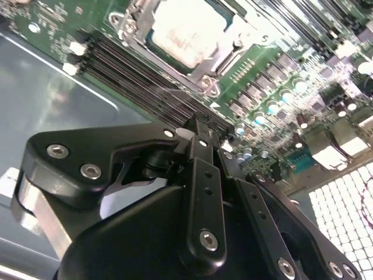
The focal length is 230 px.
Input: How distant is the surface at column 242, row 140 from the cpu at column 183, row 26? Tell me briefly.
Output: I'd say 11.8 cm.
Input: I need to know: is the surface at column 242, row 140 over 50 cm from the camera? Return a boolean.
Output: false
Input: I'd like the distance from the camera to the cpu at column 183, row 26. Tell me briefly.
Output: Close to 15.8 cm.
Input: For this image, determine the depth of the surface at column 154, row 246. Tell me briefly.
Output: 6.1 cm.
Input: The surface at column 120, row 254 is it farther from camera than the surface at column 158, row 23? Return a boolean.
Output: false
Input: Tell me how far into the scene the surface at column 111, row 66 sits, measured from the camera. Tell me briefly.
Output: Maybe 19.2 cm.
